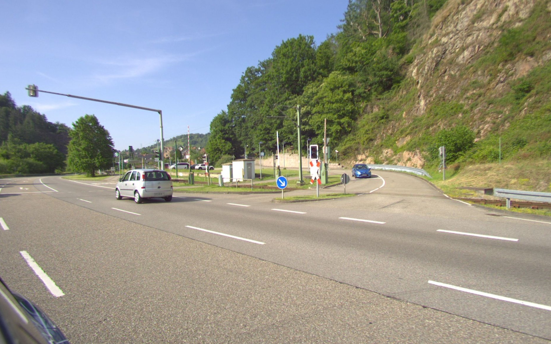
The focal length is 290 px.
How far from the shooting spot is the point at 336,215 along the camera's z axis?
9540 mm

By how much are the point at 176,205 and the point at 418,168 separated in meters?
27.4

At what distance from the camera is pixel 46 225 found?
7.47 meters

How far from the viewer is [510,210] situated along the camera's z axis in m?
10.5

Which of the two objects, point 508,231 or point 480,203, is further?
point 480,203

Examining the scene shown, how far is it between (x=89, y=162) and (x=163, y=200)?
67.5 meters

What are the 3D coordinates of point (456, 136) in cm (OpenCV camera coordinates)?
(1623, -306, 2660)

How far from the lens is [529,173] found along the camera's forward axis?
18.3 metres

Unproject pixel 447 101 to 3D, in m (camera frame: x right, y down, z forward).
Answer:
(22.45, -9.01, 38.64)

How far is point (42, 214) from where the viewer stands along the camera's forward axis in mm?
9442

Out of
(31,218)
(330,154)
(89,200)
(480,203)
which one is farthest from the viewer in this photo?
(330,154)

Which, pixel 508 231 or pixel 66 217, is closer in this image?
pixel 508 231

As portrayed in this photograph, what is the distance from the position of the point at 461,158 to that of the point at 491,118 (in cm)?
782

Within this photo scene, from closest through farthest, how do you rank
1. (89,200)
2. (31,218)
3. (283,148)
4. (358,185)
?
(31,218)
(89,200)
(358,185)
(283,148)

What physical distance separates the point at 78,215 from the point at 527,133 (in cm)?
2994

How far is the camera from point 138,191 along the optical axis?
13.5 metres

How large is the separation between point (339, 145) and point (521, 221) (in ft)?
151

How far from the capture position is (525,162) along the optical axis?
1993 centimetres

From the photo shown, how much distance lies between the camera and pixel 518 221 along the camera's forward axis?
8625mm

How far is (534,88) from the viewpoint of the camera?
28.0 m

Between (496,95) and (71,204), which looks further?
(496,95)

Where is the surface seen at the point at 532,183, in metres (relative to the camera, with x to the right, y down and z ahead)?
(15.23, 0.64, 17.66)

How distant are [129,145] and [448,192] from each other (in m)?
58.8
